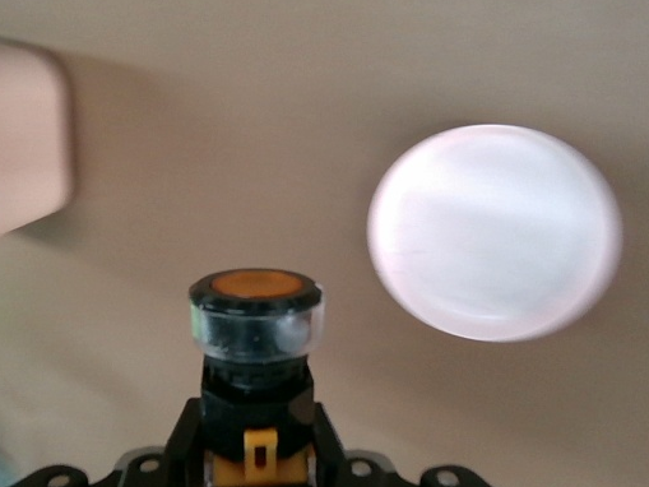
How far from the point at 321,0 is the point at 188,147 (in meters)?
0.198

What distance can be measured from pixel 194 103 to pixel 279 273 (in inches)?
14.96

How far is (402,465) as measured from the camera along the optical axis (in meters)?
0.535

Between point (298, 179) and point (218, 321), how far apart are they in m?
0.357

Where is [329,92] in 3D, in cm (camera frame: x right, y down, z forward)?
(0.4, -13.3, 43.6)

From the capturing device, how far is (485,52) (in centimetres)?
38.3

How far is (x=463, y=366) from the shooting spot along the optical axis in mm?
473

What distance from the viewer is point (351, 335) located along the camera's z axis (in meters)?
0.508

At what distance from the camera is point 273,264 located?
516mm

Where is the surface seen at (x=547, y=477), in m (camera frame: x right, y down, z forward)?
(0.212, 0.223, 0.476)

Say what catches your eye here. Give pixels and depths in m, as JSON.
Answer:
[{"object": "pink plate", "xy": [495, 231], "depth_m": 0.415}, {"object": "orange switch", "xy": [255, 327], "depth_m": 0.124}]

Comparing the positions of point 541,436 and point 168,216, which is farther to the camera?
point 168,216

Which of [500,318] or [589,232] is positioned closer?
[589,232]

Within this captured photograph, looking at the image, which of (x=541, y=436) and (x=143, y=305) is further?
(x=143, y=305)

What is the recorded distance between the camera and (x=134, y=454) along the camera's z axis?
0.118 m

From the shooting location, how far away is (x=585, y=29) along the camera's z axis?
35.6 cm

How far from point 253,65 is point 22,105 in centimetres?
24.9

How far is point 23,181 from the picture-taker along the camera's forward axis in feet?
1.674
